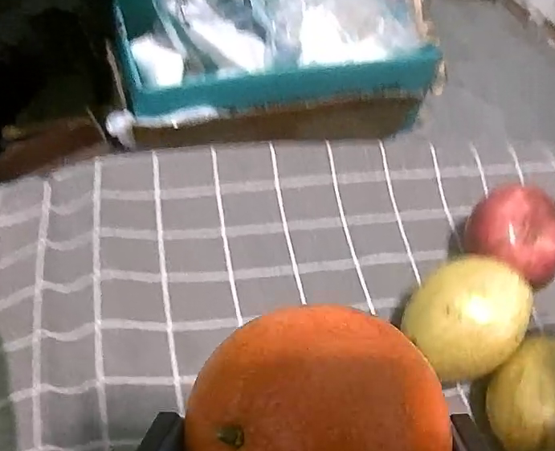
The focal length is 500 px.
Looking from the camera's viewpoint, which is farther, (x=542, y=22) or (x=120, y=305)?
(x=542, y=22)

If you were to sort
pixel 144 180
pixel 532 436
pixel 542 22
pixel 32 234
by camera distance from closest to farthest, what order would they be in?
pixel 532 436, pixel 32 234, pixel 144 180, pixel 542 22

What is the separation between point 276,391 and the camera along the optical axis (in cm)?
9.4

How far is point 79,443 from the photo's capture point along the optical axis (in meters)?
0.211

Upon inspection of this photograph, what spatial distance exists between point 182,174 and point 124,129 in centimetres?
18.4

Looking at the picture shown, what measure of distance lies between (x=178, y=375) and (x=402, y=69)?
43.4cm

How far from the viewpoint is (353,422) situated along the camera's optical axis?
88mm

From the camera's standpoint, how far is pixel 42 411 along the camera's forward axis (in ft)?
0.716

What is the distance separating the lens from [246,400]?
9.4 cm

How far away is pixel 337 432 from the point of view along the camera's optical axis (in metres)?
0.087

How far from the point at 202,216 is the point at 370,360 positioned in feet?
0.782

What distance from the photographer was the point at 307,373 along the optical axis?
0.312 feet

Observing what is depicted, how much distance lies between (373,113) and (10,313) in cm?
45.5

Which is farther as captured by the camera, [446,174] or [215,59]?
[215,59]

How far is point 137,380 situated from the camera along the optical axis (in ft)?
0.790

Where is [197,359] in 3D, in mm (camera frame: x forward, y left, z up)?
(261, 45, -73)

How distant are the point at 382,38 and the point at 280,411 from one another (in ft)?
1.783

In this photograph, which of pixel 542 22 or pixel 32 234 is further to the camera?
pixel 542 22

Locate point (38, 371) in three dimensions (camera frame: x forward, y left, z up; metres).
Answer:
(0.233, 0.129, -0.073)

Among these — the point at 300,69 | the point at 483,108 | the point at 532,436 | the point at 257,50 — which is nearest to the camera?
the point at 532,436

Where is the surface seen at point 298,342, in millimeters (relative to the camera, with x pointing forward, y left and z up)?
(102, -4, -25)

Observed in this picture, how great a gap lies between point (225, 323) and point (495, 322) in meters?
0.151

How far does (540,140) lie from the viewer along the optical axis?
108.9 centimetres
